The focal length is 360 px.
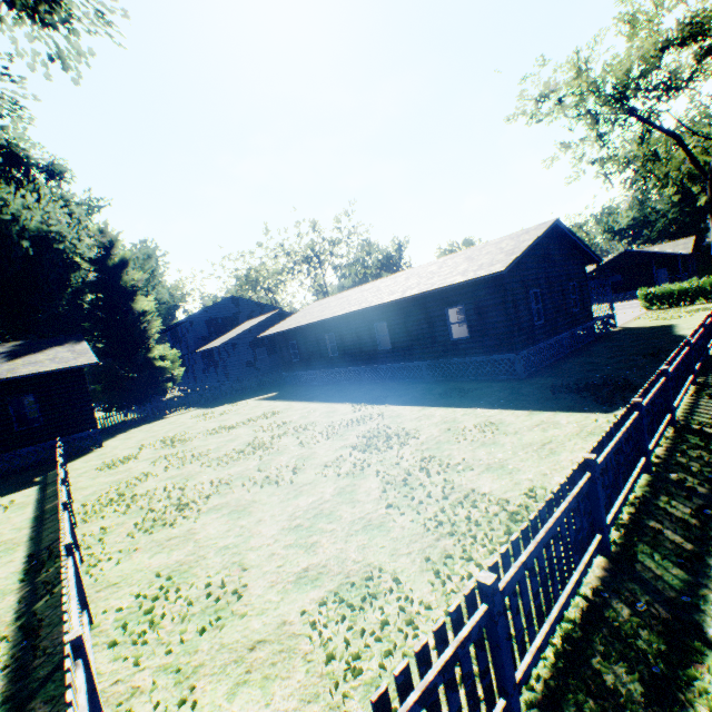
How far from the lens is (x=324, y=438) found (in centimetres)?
1210

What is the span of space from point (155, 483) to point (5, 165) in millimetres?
39835

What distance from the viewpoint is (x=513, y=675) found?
2.81 m

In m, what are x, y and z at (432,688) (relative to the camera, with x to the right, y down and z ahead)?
(0.49, 2.13, 2.28)

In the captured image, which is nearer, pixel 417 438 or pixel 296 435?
pixel 417 438

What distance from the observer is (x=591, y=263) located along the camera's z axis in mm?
21797

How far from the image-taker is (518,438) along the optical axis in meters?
8.68

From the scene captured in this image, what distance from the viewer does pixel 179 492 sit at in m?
9.80

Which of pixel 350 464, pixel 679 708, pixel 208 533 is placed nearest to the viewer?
pixel 679 708

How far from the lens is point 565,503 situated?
3.84m

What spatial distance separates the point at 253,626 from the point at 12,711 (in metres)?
2.64

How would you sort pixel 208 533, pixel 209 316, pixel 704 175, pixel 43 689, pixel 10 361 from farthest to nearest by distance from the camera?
pixel 209 316 > pixel 704 175 > pixel 10 361 > pixel 208 533 > pixel 43 689

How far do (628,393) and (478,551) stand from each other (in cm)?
836

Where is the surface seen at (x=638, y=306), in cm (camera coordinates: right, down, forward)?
(2849, -500, 3597)

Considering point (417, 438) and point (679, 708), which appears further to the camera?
point (417, 438)

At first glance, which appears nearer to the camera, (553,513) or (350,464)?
(553,513)

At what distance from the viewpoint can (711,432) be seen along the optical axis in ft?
23.1

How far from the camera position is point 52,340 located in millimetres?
21234

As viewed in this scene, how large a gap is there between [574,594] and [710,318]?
15.4 meters

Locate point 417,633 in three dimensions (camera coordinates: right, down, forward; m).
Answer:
(0.67, 3.01, 3.86)

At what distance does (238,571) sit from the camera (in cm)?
568

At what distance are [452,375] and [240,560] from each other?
15.0 m

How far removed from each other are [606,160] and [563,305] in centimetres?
1711
